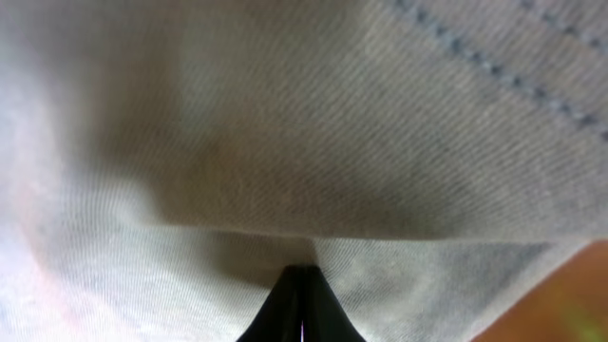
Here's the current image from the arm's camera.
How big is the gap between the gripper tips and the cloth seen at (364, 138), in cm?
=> About 5.1 cm
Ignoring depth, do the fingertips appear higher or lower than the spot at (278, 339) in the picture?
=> Higher
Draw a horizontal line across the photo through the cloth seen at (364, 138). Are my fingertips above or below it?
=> Below
